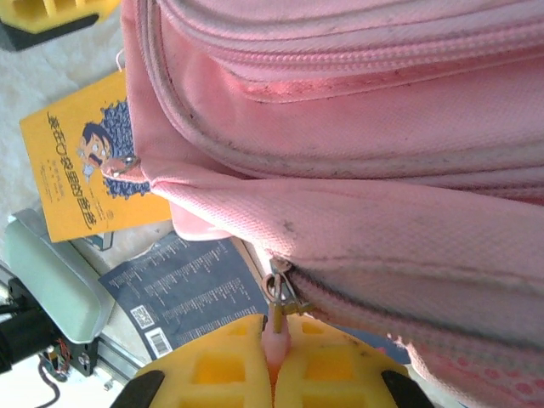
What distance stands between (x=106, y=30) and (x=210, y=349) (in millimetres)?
363

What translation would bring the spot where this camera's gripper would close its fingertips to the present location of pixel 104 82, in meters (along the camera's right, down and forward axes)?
(-0.157, -0.153, 0.217)

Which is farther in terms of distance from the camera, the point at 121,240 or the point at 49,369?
the point at 49,369

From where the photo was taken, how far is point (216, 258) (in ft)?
0.99

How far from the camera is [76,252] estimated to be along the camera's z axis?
1.343 ft

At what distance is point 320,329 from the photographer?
80 millimetres

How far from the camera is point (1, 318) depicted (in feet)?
1.64

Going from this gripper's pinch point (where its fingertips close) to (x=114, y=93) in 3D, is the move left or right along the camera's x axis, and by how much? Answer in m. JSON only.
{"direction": "left", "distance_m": 0.147}

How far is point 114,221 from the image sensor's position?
13.27 inches

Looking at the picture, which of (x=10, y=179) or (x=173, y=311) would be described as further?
(x=10, y=179)

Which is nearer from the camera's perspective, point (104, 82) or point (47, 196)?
point (104, 82)

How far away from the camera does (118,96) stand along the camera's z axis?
0.31 meters

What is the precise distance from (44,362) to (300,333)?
0.60 metres

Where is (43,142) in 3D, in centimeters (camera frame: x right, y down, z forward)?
(-24.8, -7.1, 35.9)

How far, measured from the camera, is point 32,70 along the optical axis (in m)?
0.40

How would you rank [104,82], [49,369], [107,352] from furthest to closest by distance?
[49,369]
[107,352]
[104,82]

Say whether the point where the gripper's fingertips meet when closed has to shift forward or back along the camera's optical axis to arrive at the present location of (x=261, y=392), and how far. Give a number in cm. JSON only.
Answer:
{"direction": "back", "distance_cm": 3.7}

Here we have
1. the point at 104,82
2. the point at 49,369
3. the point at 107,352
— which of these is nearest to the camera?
the point at 104,82

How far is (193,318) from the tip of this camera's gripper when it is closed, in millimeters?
265

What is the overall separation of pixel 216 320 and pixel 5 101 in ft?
1.33

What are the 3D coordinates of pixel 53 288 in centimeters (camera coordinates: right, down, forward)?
(-25.2, 9.4, 38.2)

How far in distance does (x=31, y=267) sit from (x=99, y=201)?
0.14 m

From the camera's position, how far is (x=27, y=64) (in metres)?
0.40

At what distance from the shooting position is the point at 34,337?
44.2 centimetres

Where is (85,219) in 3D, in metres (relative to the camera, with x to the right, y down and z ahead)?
(-0.198, 0.013, 0.353)

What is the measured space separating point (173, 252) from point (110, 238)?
0.12 metres

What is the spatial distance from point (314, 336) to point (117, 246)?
1.179 feet
